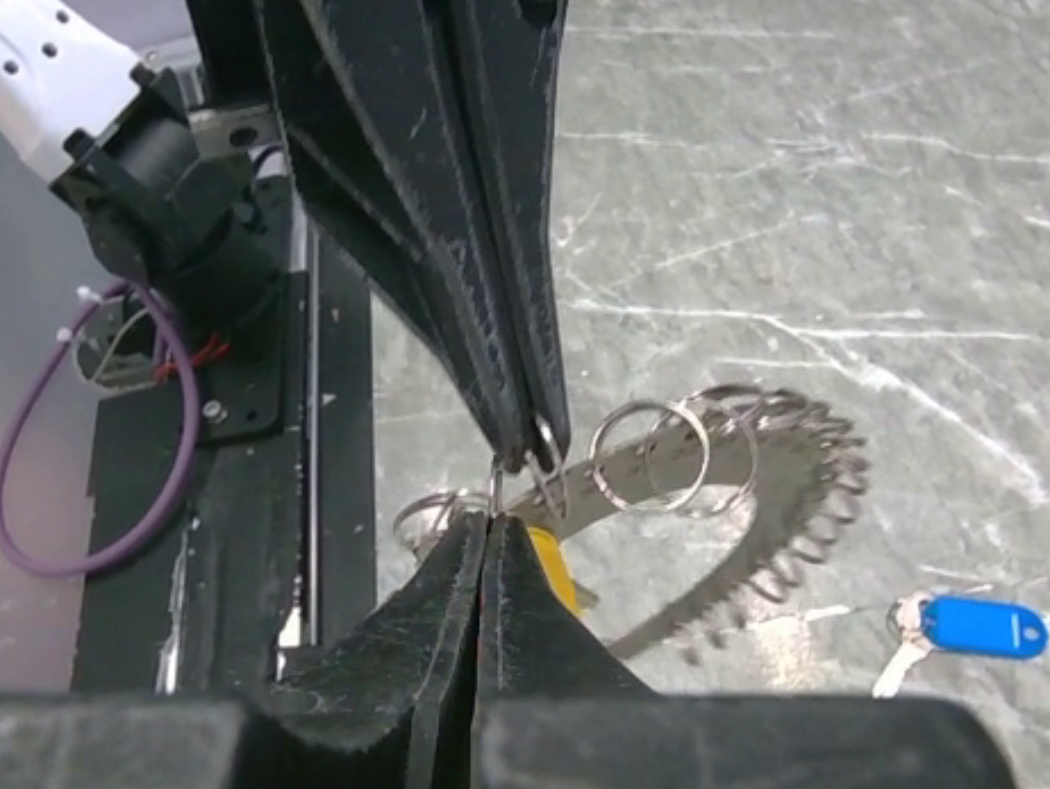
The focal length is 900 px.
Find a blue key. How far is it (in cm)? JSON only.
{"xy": [969, 626], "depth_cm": 37.1}
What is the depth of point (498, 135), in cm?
14.5
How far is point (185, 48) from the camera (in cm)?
69.7
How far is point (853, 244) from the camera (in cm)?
48.8
